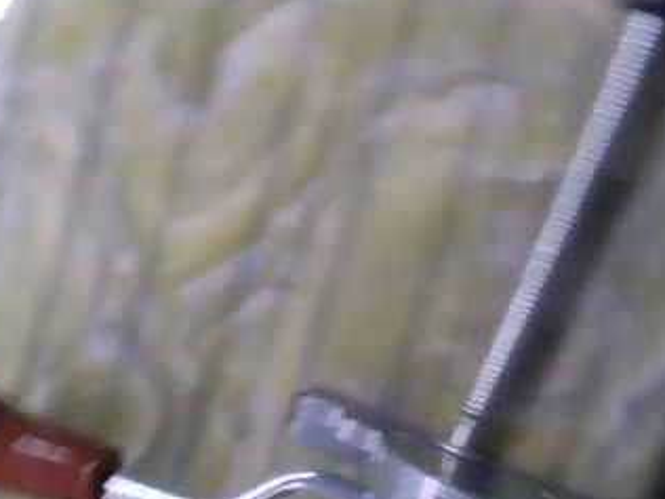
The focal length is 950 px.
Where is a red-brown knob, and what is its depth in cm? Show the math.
Location: (9, 449)
Edge pixels: (4, 491), (33, 420)
Apparent span = √((33 − 4)² + (491 − 420)²) = 77 px
Actual span ≈ 3.0 cm
Depth = focal length × actual span / apparent span = 950 × 3.0 / 77 = 37.0 cm
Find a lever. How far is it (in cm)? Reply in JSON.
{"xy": [144, 495], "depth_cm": 39.7}
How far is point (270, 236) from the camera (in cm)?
42.1
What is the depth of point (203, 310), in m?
0.426
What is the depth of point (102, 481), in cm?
38.6
